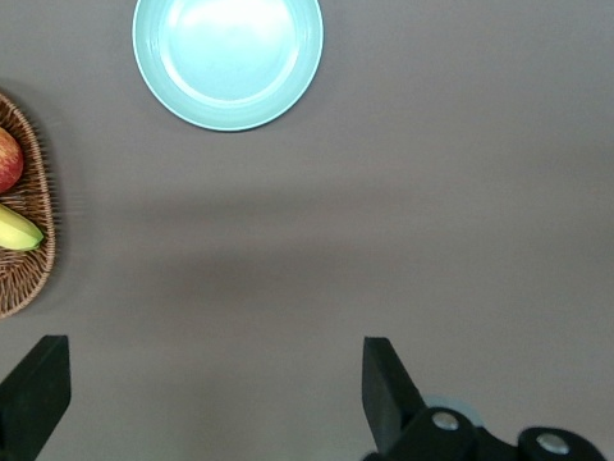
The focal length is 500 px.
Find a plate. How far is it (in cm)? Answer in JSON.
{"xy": [227, 26], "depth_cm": 53.0}
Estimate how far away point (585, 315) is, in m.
0.59
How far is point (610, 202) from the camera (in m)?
0.57
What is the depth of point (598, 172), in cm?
56.1
